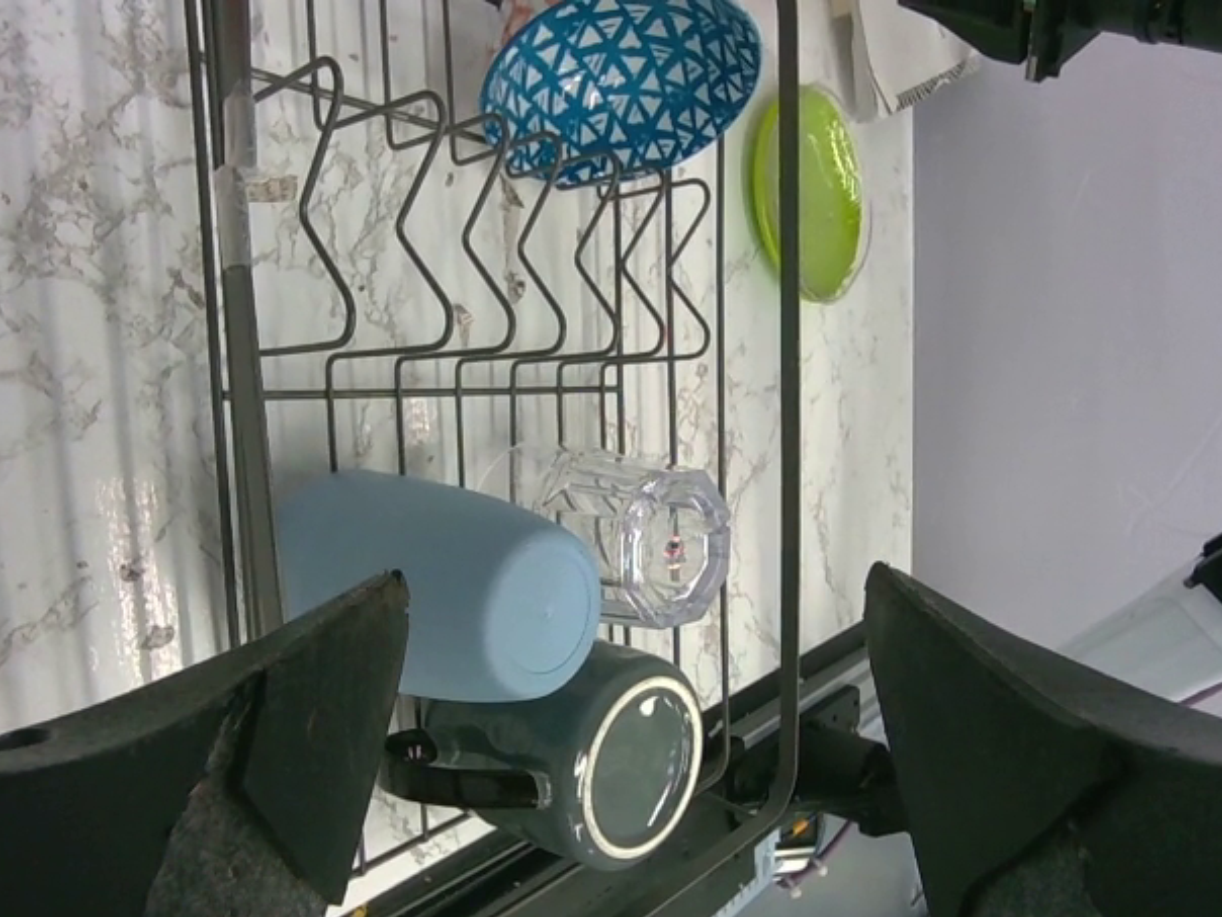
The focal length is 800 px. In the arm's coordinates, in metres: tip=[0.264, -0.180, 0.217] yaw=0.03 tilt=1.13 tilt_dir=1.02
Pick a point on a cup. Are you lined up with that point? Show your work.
Cup: pixel (502, 581)
Where the gripper would land if lowered vertically: (200, 534)
Gap right in the image: about 0.035 m
Gap up in the image: about -0.010 m
Image right, in the arm's axes = (cos(yaw), sin(yaw)) = (cos(0.03), sin(0.03)) = (1.000, 0.030)
Image up, in the arm's axes = (-sin(yaw), cos(yaw)) = (-0.030, 1.000)
Move = gap right * image right + gap up * image up = 0.035 * (1.000, 0.030) + (-0.010) * (-0.030, 1.000) = (0.035, -0.009) m
Target = tip + move = (0.264, -0.180) + (0.035, -0.009) = (0.299, -0.189) m
Length of the move = sqrt(0.035^2 + (-0.009)^2) = 0.036 m
Lined up (within 0.02 m)? 0.036 >= 0.02, so no
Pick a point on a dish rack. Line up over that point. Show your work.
Dish rack: pixel (506, 339)
Where the gripper would land if lowered vertically: (200, 534)
Gap right in the image: about 0.138 m
Gap up in the image: about 0.085 m
Image right, in the arm's axes = (cos(yaw), sin(yaw)) = (cos(0.03), sin(0.03)) = (1.000, 0.030)
Image up, in the arm's axes = (-sin(yaw), cos(yaw)) = (-0.030, 1.000)
Move = gap right * image right + gap up * image up = 0.138 * (1.000, 0.030) + 0.085 * (-0.030, 1.000) = (0.135, 0.089) m
Target = tip + move = (0.264, -0.180) + (0.135, 0.089) = (0.399, -0.091) m
Length of the move = sqrt(0.135^2 + 0.089^2) = 0.162 m
Already lined up (within 0.02 m)? 0.162 >= 0.02, so no
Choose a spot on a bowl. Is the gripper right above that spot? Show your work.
Bowl: pixel (638, 81)
Where the gripper would land if lowered vertically: (200, 534)
Gap right in the image: about 0.164 m
Gap up in the image: about 0.198 m
Image right, in the arm's axes = (cos(yaw), sin(yaw)) = (cos(0.03), sin(0.03)) = (1.000, 0.030)
Image up, in the arm's axes = (-sin(yaw), cos(yaw)) = (-0.030, 1.000)
Move = gap right * image right + gap up * image up = 0.164 * (1.000, 0.030) + 0.198 * (-0.030, 1.000) = (0.158, 0.203) m
Target = tip + move = (0.264, -0.180) + (0.158, 0.203) = (0.422, 0.023) m
Length of the move = sqrt(0.158^2 + 0.203^2) = 0.257 m
Lined up (within 0.02 m)? 0.257 >= 0.02, so no
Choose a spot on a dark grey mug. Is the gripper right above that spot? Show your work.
Dark grey mug: pixel (583, 770)
Where the gripper would land if lowered vertically: (200, 534)
Gap right in the image: about 0.089 m
Gap up in the image: about -0.087 m
Image right, in the arm's axes = (cos(yaw), sin(yaw)) = (cos(0.03), sin(0.03)) = (1.000, 0.030)
Image up, in the arm's axes = (-sin(yaw), cos(yaw)) = (-0.030, 1.000)
Move = gap right * image right + gap up * image up = 0.089 * (1.000, 0.030) + (-0.087) * (-0.030, 1.000) = (0.092, -0.084) m
Target = tip + move = (0.264, -0.180) + (0.092, -0.084) = (0.356, -0.264) m
Length of the move = sqrt(0.092^2 + (-0.084)^2) = 0.125 m
Lined up (within 0.02 m)? 0.125 >= 0.02, so no
